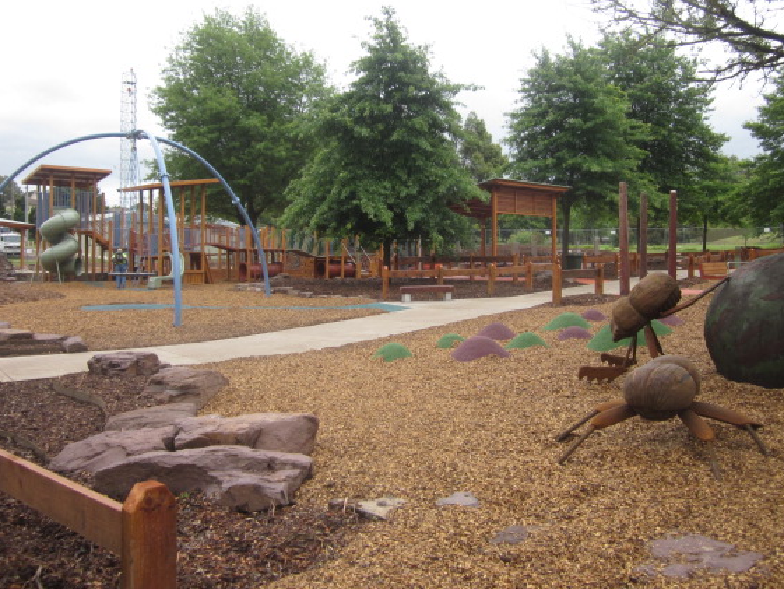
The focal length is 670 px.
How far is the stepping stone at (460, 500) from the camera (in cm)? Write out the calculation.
Opposite edges: (436, 501), (479, 502)
Real size ~ 22.3 cm
Apparent size = sqrt((479 - 436)**2 + (502 - 501)**2) = 43 px
Distance = focal length * real size / apparent size = 670 * 22.3 / 43 = 347.5 cm
